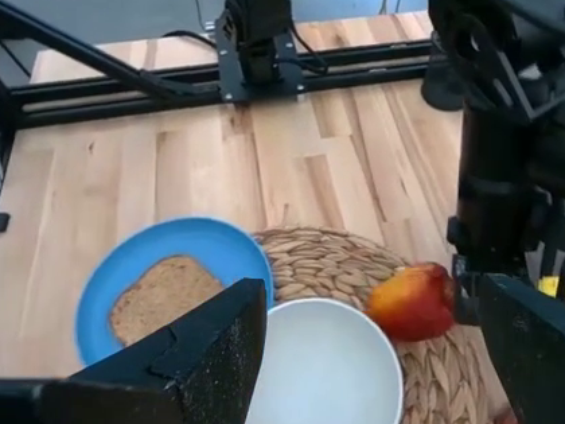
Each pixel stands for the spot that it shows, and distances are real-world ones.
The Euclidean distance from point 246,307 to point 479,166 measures 24.8 centimeters.
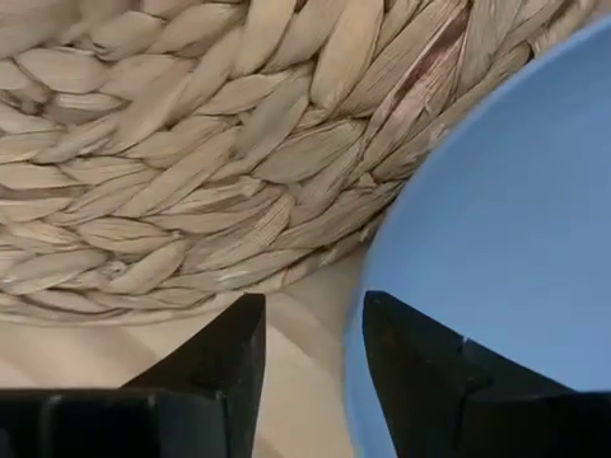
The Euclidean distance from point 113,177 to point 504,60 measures 12.1 centimeters.
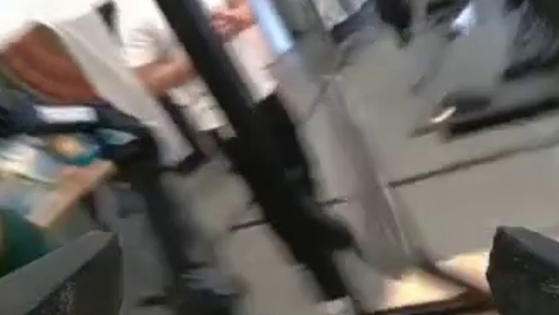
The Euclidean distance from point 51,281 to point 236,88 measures 56.4 centimeters.
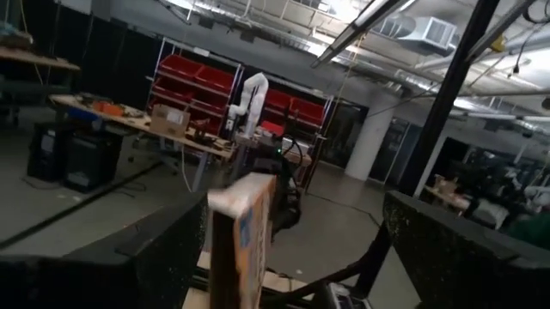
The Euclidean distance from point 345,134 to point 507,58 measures 261.2 centimeters.
